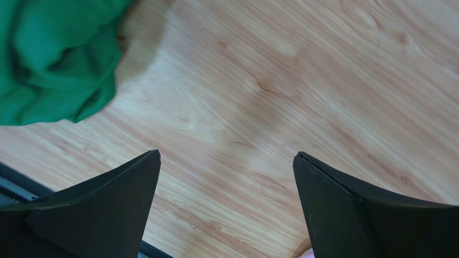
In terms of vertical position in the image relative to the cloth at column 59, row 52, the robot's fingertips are further down.
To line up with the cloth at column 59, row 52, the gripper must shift left.
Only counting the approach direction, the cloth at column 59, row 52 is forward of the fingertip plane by 0.088 m.
